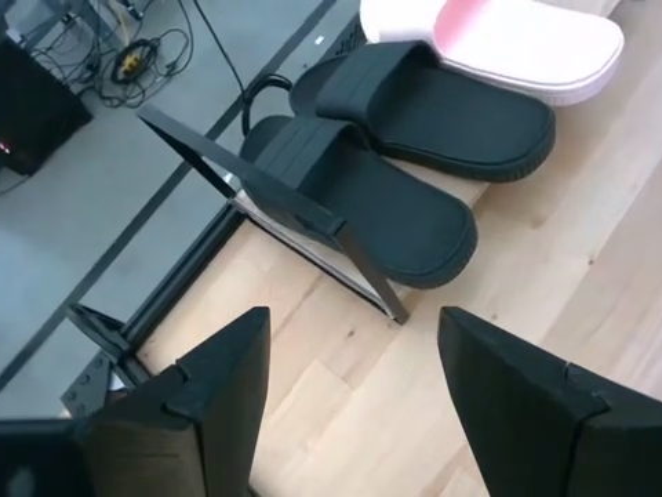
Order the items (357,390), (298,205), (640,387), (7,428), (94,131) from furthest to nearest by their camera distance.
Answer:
(94,131) > (357,390) > (640,387) > (298,205) > (7,428)

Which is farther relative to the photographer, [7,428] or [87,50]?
[87,50]

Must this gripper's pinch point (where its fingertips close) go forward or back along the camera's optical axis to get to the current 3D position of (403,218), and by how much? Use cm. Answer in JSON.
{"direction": "forward", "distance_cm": 22.8}

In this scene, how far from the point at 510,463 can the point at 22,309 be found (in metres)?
2.221

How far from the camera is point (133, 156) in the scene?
6.641 ft

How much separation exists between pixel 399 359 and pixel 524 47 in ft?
0.913

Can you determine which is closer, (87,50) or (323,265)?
(323,265)

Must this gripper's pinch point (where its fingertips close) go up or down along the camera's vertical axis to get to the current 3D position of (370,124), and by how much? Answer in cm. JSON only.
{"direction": "up", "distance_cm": 11.9}

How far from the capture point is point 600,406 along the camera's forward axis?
6.2 centimetres

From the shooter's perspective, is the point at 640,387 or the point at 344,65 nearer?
the point at 640,387

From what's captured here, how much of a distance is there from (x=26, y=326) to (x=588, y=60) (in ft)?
6.890

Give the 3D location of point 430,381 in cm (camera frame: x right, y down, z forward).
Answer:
(7.9, 10.5, 35.3)

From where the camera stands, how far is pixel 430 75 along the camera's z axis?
393mm

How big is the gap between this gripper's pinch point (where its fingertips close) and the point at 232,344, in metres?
0.037

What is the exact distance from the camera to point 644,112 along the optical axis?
39.0 cm

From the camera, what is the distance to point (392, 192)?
352 millimetres

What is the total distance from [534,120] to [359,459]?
28.9cm

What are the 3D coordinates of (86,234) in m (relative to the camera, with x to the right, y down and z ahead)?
(-1.069, -0.064, 1.908)

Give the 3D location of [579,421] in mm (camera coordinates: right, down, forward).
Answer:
(33, 23, 59)

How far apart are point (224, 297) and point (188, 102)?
184.3 cm

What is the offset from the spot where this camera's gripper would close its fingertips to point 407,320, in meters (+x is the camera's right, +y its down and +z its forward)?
(0.058, 0.041, 0.271)

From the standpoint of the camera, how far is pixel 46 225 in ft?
6.633

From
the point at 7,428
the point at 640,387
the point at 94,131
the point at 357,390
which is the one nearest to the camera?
the point at 7,428

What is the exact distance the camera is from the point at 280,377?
0.395 metres

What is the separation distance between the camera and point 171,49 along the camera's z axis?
227.9cm

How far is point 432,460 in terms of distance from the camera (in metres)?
0.329

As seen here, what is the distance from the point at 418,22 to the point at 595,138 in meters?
0.184
